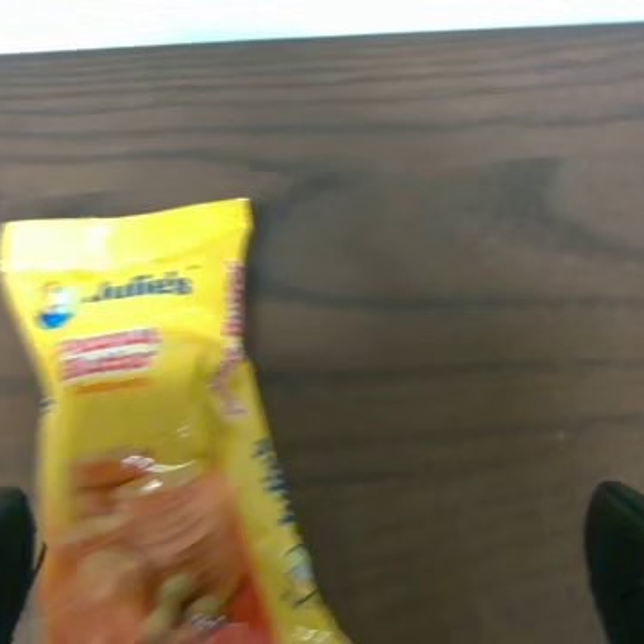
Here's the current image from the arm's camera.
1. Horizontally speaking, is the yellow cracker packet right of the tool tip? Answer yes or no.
No
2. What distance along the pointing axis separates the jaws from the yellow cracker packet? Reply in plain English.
The approach depth from the fingertips to the yellow cracker packet is about 1.4 centimeters.
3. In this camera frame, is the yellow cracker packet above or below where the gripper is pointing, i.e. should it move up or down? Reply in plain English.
To line up on the yellow cracker packet, the camera view shows the gripper should go down.
